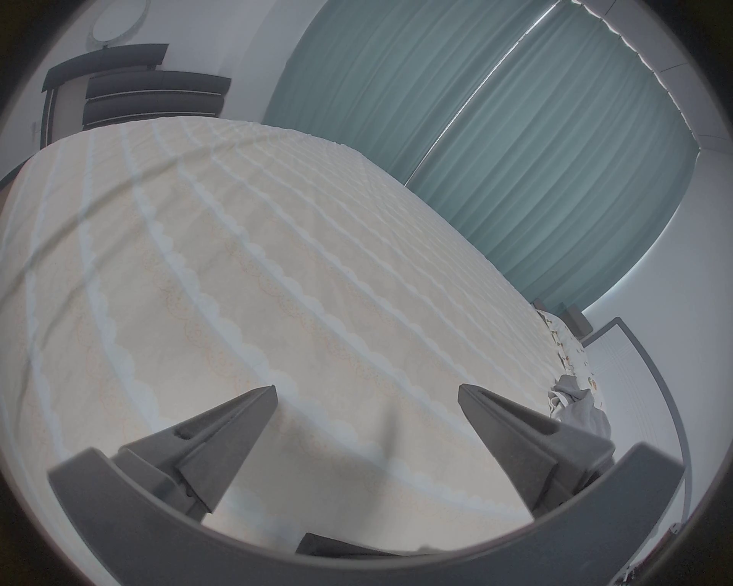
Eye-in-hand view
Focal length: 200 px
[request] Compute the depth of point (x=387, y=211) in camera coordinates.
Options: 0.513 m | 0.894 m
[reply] 0.513 m
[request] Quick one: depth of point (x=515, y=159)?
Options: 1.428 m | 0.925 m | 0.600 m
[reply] 0.925 m
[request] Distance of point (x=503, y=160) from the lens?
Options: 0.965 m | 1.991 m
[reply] 0.965 m
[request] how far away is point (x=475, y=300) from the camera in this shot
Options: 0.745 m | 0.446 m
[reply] 0.446 m
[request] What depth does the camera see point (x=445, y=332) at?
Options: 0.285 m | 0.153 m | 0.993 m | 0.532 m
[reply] 0.285 m
